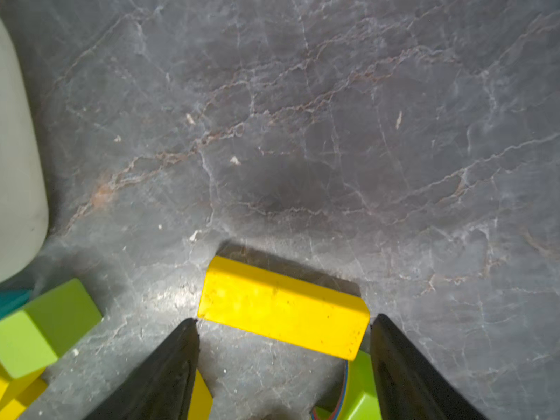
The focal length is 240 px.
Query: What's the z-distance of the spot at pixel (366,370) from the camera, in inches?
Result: Roughly 5.3 inches from the viewpoint.
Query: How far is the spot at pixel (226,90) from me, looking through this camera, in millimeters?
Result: That's 118 millimeters.
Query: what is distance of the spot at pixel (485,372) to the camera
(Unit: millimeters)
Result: The depth is 149 millimeters.
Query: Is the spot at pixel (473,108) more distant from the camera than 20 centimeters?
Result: No.
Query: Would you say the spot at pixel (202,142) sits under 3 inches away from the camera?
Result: No.
